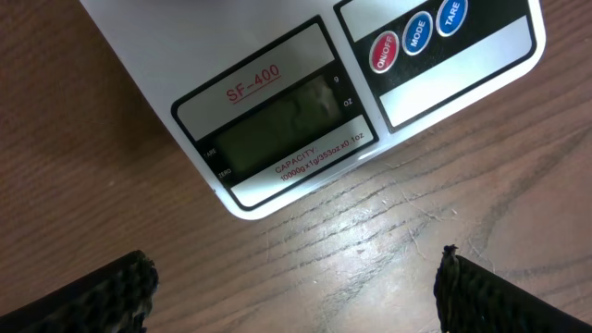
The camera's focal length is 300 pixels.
How would you describe where the scale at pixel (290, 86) is, relative to the fingers, on all three gripper axes? Use inches.
Answer: left 0.1 / up 1.9 / forward 1.9
